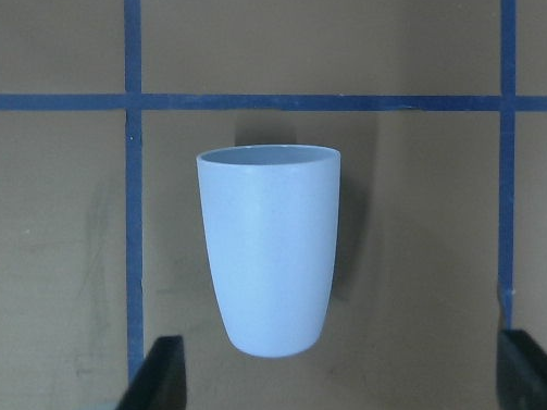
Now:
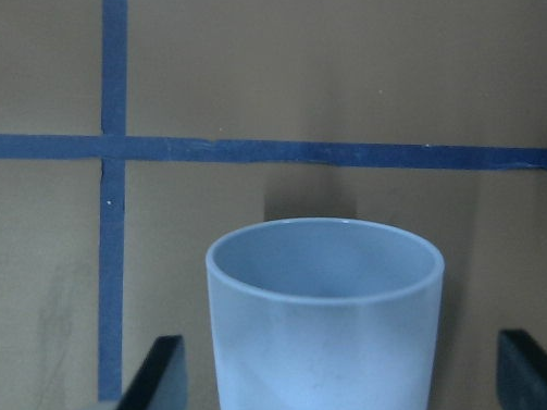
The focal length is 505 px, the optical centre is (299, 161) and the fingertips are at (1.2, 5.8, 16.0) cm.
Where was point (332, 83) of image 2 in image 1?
[277, 55]
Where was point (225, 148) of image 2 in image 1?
[208, 100]
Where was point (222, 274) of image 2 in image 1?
[205, 161]
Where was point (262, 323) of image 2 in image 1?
[230, 184]
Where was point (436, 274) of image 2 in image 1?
[335, 158]
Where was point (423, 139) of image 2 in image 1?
[338, 91]
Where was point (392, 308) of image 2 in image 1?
[306, 175]
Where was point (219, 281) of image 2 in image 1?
[204, 164]
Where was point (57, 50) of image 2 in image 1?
[94, 37]
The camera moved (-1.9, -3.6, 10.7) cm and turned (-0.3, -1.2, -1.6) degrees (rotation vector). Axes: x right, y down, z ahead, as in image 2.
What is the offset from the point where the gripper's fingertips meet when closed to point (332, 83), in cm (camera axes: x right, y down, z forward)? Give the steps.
Match in image 1: (277, 55)
Lens distortion: small
Without the rotation = (277, 55) rotated by (0.3, 1.2, 1.6) degrees = (291, 52)
Parallax in x = 291 - 332 = -41 px
Pixels from centre = 291 - 299 = -8 px
Depth = (focal length * move right - pixels from centre * move ahead) / parallax = (505 * (-1.9) - (-8) * 10.7) / (-41) = (-959.5 - (-85.6)) / (-41) = -873.9 / (-41) = 21.3 cm
Right of the camera = (x - centre x) * depth / focal length = (332 - 299) * 21.3 / 505 = 1.4 cm
Down from the camera = (y - centre y) * depth / focal length = (83 - 161) * 21.3 / 505 = -3.3 cm
From the fingertips = (right, down, depth) - fingertips = (1.4, -3.3, 21.3) - (1.2, 5.8, 16.0) = (0.2, -9.1, 5.3) cm
Would closing now pinch that exact spot? no
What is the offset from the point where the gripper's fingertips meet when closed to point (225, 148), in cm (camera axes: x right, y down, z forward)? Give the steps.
Match in image 1: (208, 100)
Lens distortion: small
Without the rotation = (208, 100) rotated by (0.3, 1.2, 1.6) degrees = (221, 95)
Parallax in y = 95 - 148 = -53 px
Pixels from centre = 95 - 161 = -66 px
Depth = (focal length * move down - pixels from centre * move ahead) / parallax = (505 * (-3.6) - (-66) * 10.7) / (-53) = (-1818 - (-706.2)) / (-53) = -1111.8 / (-53) = 21.0 cm
Right of the camera = (x - centre x) * depth / focal length = (225 - 299) * 21.0 / 505 = -3.1 cm
Down from the camera = (y - centre y) * depth / focal length = (148 - 161) * 21.0 / 505 = -0.5 cm
From the fingertips = (right, down, depth) - fingertips = (-3.1, -0.5, 21.0) - (1.2, 5.8, 16.0) = (-4.3, -6.3, 5.0) cm
Would closing now pinch that exact spot? no
